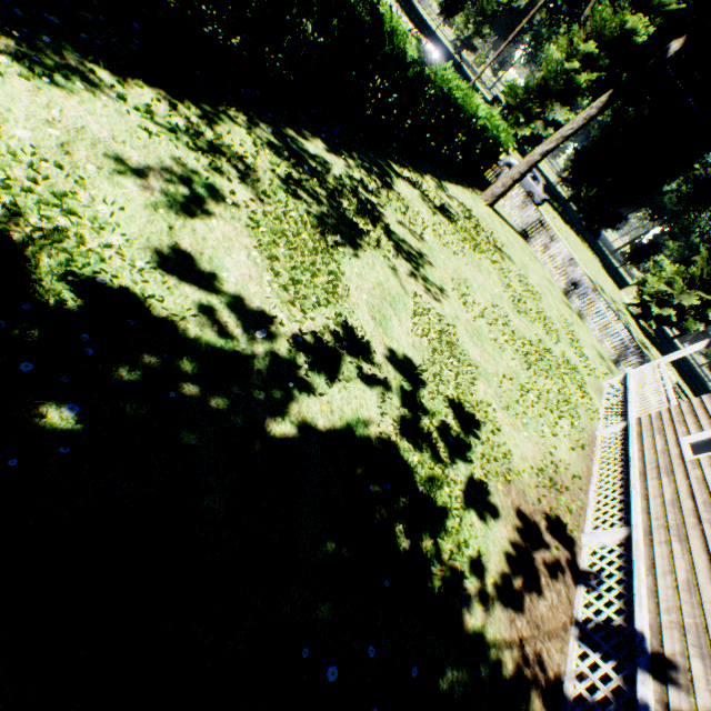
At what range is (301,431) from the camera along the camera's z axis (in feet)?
13.3

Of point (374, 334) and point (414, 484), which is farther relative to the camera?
point (374, 334)

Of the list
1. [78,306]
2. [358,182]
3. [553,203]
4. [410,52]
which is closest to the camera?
[78,306]

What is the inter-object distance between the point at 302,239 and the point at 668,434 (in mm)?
9629

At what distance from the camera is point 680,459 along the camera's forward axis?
7492mm

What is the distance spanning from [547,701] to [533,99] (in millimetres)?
42328

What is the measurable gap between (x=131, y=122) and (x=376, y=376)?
476 centimetres

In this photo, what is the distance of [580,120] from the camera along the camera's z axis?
47.6 ft

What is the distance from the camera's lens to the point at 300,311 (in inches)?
198

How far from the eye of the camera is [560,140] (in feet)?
49.4

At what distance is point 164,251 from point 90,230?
0.69 m

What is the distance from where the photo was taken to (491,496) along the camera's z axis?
5797mm

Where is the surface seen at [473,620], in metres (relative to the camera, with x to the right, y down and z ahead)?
(1.43, 3.21, 4.30)

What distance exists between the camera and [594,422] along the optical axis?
11.3 metres

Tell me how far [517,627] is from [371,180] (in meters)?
9.36

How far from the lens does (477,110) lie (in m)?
13.7

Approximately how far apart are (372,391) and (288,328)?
1518mm

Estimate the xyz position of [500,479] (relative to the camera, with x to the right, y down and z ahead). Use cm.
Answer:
(249, 213, 612)

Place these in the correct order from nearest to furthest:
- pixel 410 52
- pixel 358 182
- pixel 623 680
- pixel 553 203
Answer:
1. pixel 623 680
2. pixel 358 182
3. pixel 410 52
4. pixel 553 203

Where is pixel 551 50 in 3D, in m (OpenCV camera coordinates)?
(17.42, -27.09, 31.58)

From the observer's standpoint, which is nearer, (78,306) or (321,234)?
(78,306)

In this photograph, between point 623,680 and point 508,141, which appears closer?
point 623,680

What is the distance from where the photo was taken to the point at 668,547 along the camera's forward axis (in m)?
5.70
